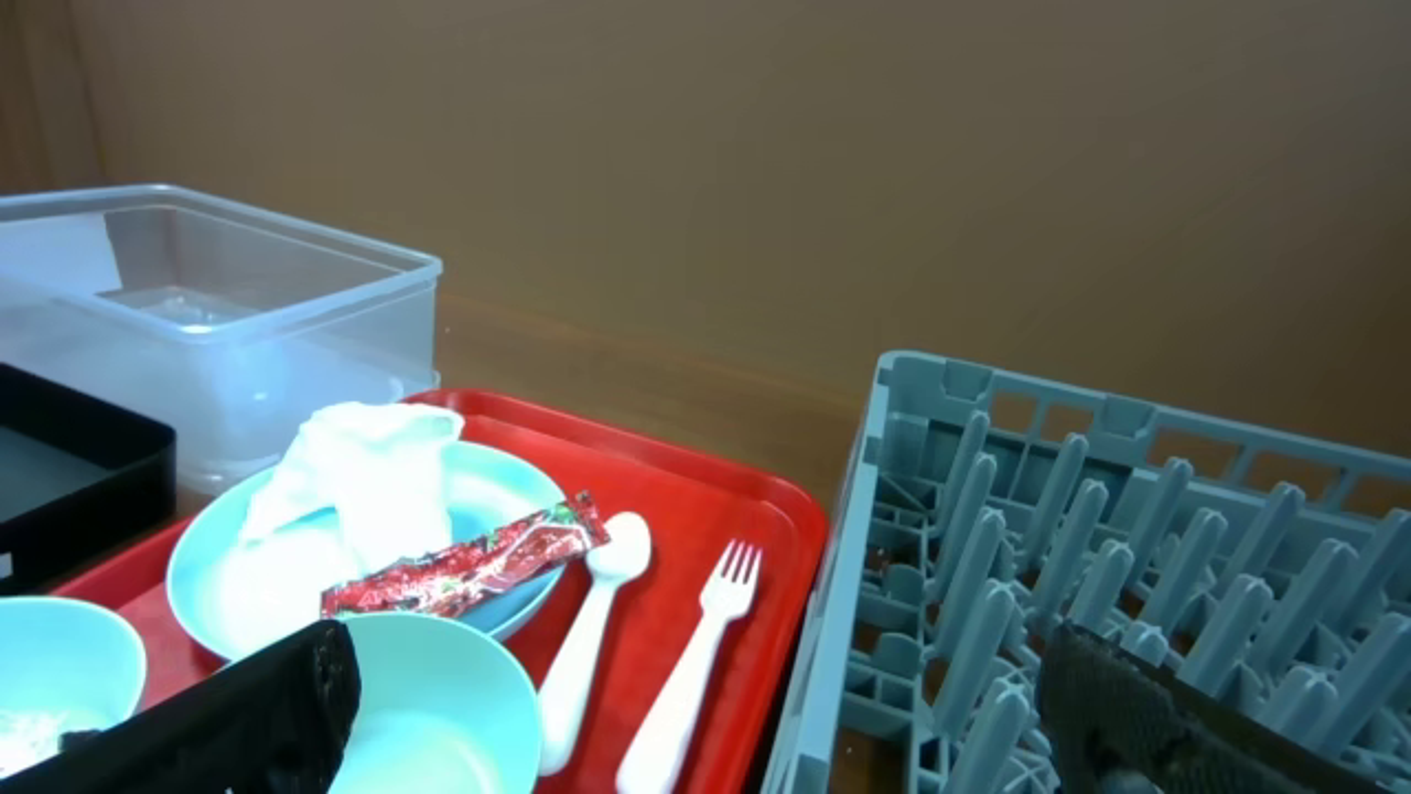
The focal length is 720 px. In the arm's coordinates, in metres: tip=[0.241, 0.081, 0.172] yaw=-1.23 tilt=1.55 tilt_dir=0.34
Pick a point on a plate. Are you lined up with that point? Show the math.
Plate: pixel (245, 578)
Where the gripper would land if lowered straight down: below the picture
Error right in the picture ≈ -0.199 m
Error up in the picture ≈ 0.199 m
Picture right, in the arm's axes = (cos(yaw), sin(yaw)) = (cos(-1.23), sin(-1.23)) = (0.334, -0.942)
Picture up, in the arm's axes = (-sin(yaw), cos(yaw)) = (0.942, 0.334)
Move = error right × picture right + error up × picture up = -0.199 × (0.334, -0.942) + 0.199 × (0.942, 0.334) = (0.121, 0.254) m
Goal = tip + move = (0.241, 0.081) + (0.121, 0.254) = (0.362, 0.335) m
Length of the move = √(0.121² + 0.254²) = 0.281 m
Lined up (within 0.02 m)? 0.281 ≥ 0.02, so no
